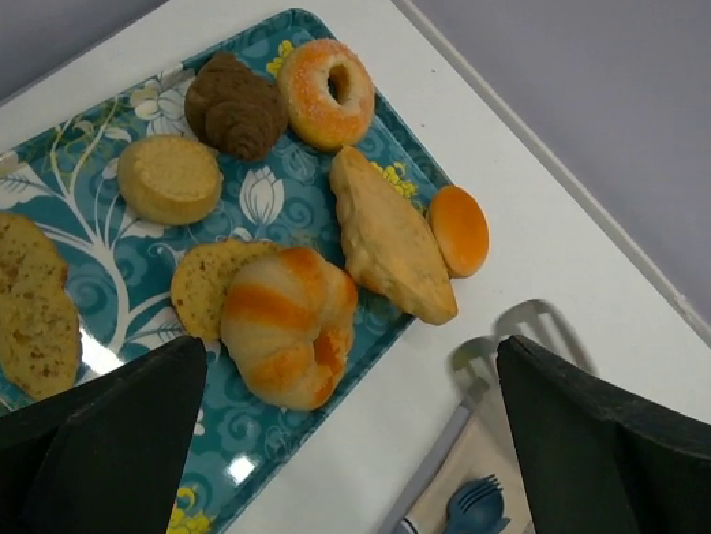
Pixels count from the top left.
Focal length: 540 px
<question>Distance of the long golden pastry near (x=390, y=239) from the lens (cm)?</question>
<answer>39.4 cm</answer>
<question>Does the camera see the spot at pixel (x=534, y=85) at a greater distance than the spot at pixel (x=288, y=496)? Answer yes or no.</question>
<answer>Yes</answer>
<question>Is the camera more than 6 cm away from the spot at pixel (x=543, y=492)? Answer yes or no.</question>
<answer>Yes</answer>
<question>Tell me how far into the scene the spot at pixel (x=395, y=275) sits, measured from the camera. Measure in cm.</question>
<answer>38.2 cm</answer>
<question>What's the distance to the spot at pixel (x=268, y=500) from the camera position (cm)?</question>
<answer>35.6 cm</answer>
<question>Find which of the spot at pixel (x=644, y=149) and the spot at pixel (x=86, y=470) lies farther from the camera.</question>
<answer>The spot at pixel (x=644, y=149)</answer>
